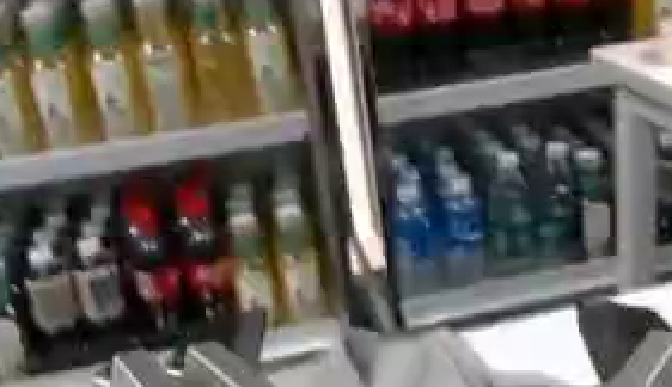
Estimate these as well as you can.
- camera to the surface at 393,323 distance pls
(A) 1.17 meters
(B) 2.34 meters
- A
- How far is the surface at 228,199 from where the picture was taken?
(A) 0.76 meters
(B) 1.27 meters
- B
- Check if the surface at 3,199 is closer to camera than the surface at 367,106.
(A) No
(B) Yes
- A
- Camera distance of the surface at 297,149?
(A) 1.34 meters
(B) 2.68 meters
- A
